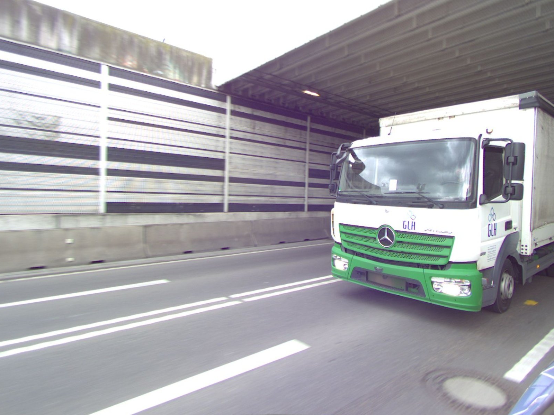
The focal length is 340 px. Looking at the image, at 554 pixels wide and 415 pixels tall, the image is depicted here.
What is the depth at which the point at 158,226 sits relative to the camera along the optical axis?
365 inches

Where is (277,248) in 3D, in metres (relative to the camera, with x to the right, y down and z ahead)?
(0.03, 1.21, 10.72)

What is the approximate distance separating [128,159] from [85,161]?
1110mm

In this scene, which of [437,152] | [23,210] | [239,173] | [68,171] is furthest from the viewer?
[239,173]

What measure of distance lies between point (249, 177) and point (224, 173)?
1096 millimetres

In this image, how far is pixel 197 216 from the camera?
37.6 ft

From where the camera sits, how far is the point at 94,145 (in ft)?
30.8

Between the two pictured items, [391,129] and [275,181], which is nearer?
[391,129]

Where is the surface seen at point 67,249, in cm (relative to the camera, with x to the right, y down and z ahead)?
(-480, 92, 789)

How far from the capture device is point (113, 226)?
9.77 m

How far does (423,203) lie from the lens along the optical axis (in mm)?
4510

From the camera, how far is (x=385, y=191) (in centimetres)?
508

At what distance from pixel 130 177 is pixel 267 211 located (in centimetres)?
526

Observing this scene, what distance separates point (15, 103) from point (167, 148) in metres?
3.85

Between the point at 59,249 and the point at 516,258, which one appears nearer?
the point at 516,258

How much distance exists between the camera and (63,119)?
8.91 m

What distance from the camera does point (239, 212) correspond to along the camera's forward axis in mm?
12519

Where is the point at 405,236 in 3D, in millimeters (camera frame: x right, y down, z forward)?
(1755, 385, 4710)

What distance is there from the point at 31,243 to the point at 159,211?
12.0 feet

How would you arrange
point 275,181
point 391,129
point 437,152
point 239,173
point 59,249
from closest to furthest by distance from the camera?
point 437,152
point 391,129
point 59,249
point 239,173
point 275,181

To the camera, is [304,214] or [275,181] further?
[304,214]

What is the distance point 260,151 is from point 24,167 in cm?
736

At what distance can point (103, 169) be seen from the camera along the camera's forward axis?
959cm
